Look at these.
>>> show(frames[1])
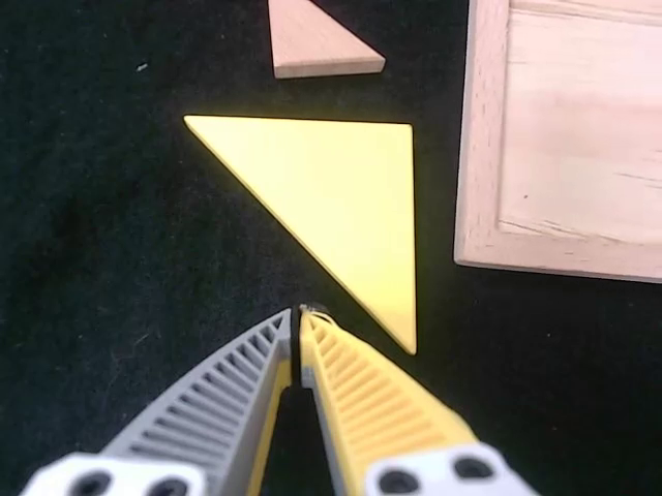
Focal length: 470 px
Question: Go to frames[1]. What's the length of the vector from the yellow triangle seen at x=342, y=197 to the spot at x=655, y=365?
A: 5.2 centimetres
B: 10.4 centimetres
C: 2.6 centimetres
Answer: B: 10.4 centimetres

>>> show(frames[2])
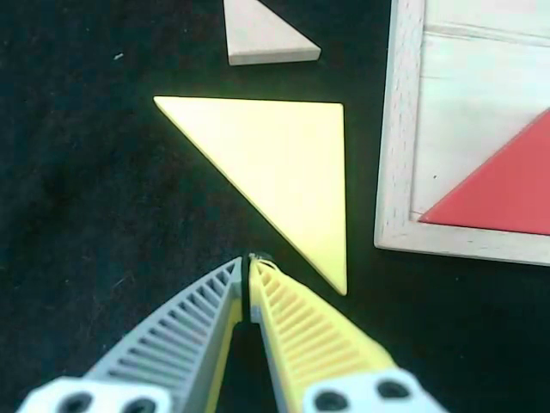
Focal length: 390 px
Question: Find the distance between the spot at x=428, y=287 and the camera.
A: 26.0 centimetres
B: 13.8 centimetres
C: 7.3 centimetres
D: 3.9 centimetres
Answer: B: 13.8 centimetres

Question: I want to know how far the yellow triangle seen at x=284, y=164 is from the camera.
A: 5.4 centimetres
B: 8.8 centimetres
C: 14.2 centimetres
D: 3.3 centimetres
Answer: C: 14.2 centimetres

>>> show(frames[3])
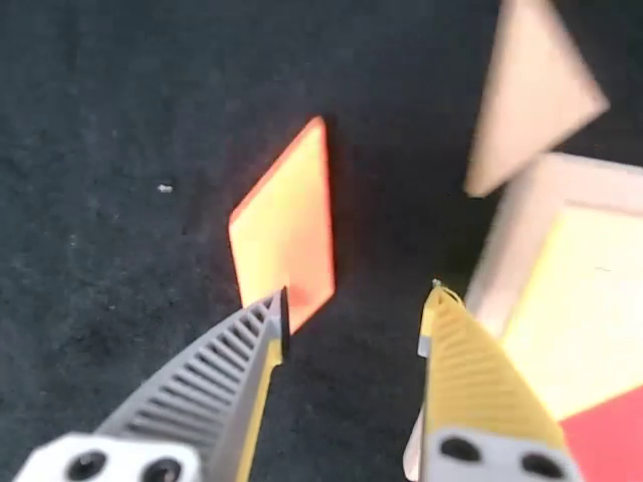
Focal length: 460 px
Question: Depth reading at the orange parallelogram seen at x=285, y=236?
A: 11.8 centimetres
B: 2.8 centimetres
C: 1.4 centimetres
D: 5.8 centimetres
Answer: A: 11.8 centimetres

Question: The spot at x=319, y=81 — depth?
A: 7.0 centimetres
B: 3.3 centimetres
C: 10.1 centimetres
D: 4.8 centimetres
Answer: C: 10.1 centimetres

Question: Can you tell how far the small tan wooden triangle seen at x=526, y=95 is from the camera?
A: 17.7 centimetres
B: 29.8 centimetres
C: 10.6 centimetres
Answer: C: 10.6 centimetres

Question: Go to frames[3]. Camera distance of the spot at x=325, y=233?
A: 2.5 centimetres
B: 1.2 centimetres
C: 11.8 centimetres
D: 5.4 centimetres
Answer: C: 11.8 centimetres

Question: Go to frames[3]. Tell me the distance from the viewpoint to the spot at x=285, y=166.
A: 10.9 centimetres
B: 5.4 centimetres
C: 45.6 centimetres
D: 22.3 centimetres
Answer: A: 10.9 centimetres

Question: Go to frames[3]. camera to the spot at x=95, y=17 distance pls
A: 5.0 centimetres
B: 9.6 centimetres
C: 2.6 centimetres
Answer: B: 9.6 centimetres

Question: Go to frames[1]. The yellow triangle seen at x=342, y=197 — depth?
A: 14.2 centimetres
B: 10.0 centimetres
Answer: A: 14.2 centimetres

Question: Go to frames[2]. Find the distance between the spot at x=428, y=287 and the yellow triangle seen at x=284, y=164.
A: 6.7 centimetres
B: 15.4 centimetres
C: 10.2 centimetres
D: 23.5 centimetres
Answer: A: 6.7 centimetres

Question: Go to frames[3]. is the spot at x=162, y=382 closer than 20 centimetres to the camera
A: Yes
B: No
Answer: A: Yes

